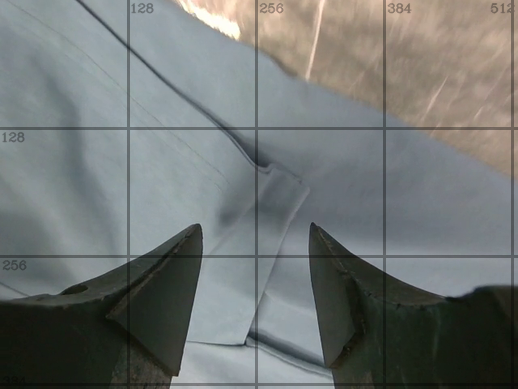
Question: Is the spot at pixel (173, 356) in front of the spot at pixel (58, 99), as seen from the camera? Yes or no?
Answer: yes

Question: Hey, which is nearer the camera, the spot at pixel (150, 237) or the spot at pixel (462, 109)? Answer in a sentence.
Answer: For the spot at pixel (150, 237) versus the spot at pixel (462, 109), closer to the camera is the spot at pixel (462, 109).

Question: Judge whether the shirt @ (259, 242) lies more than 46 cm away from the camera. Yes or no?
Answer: no

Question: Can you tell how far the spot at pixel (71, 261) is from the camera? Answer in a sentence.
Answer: Measured from the camera, the spot at pixel (71, 261) is 20.8 cm away.

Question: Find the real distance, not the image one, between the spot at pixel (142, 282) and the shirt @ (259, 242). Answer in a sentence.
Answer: The 3D distance between the spot at pixel (142, 282) and the shirt @ (259, 242) comes to 11.8 cm.

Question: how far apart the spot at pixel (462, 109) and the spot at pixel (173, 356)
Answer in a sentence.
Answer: Between the spot at pixel (462, 109) and the spot at pixel (173, 356), the distance is 17.1 cm.

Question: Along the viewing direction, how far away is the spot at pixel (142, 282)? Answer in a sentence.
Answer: Measured from the camera, the spot at pixel (142, 282) is 8.1 cm away.

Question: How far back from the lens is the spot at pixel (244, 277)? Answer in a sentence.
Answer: The spot at pixel (244, 277) is at a depth of 20.7 cm.

